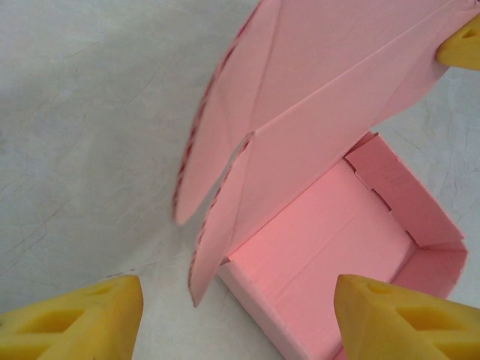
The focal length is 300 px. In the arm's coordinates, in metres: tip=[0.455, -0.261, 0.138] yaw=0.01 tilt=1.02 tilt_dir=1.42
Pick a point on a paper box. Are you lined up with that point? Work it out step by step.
Paper box: pixel (316, 202)
Going straight down, the gripper lands at: (191, 325)
Offset right in the image ≈ 0.092 m
Offset up in the image ≈ 0.090 m
Image right, in the arm's axes = (cos(yaw), sin(yaw)) = (cos(0.01), sin(0.01)) = (1.000, 0.010)
Image up, in the arm's axes = (-sin(yaw), cos(yaw)) = (-0.010, 1.000)
Move = offset right × image right + offset up × image up = 0.092 × (1.000, 0.010) + 0.090 × (-0.010, 1.000) = (0.091, 0.091) m
Goal = tip + move = (0.455, -0.261) + (0.091, 0.091) = (0.546, -0.170) m
Length of the move = √(0.091² + 0.091²) = 0.129 m
Lined up (within 0.02 m)? 0.129 ≥ 0.02, so no
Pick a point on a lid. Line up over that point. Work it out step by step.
Lid: pixel (372, 69)
Going straight down, the gripper lands at: (191, 325)
Offset right in the image ≈ 0.055 m
Offset up in the image ≈ 0.091 m
Image right, in the arm's axes = (cos(yaw), sin(yaw)) = (cos(0.01), sin(0.01)) = (1.000, 0.010)
Image up, in the arm's axes = (-sin(yaw), cos(yaw)) = (-0.010, 1.000)
Move = offset right × image right + offset up × image up = 0.055 × (1.000, 0.010) + 0.091 × (-0.010, 1.000) = (0.054, 0.092) m
Goal = tip + move = (0.455, -0.261) + (0.054, 0.092) = (0.509, -0.169) m
Length of the move = √(0.054² + 0.092²) = 0.107 m
Lined up before the move (within 0.02 m)? 0.107 ≥ 0.02, so no
